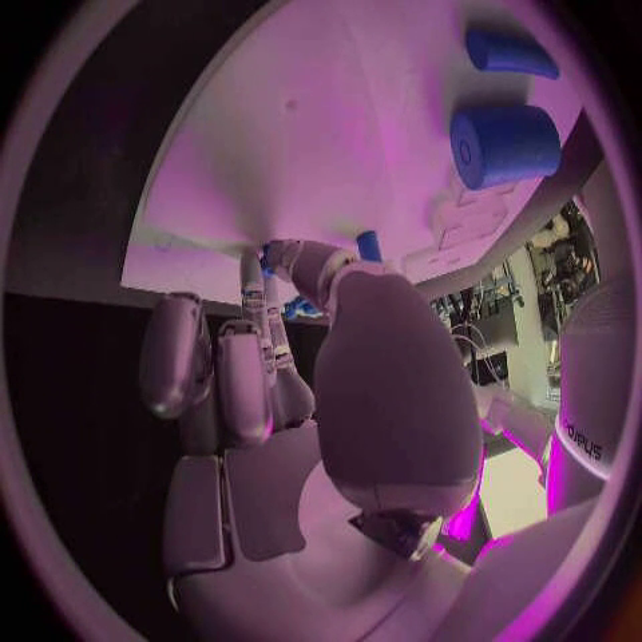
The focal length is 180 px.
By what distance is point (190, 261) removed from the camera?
12.8 centimetres

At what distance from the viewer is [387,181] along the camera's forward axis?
92 mm

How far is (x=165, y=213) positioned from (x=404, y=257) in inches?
9.13

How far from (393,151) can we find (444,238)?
9.0cm

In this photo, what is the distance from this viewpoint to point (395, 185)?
96mm

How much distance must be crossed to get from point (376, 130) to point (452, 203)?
8.4cm

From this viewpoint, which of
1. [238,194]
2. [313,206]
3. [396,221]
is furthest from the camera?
[396,221]

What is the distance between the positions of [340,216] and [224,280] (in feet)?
0.430

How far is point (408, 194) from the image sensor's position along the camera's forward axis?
0.105 m

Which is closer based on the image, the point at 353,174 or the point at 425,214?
the point at 353,174

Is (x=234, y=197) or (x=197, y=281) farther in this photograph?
(x=197, y=281)

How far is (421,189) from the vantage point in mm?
100

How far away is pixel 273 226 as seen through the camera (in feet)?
0.352

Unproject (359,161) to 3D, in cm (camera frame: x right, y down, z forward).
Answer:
(2.2, -6.7, 7.9)

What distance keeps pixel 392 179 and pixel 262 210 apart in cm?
7.9

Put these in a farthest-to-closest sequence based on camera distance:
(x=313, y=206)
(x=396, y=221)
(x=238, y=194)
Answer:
(x=396, y=221), (x=313, y=206), (x=238, y=194)

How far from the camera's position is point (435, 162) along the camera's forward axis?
0.079 meters

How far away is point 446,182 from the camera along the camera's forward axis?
0.093 m

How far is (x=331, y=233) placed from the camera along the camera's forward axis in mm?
130

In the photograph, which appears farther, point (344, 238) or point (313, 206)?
point (344, 238)

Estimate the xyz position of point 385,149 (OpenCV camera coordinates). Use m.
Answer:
(0.035, -0.071, 0.073)

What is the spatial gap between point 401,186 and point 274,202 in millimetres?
81

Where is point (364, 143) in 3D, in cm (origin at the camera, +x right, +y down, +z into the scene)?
(2.3, -6.9, 7.0)
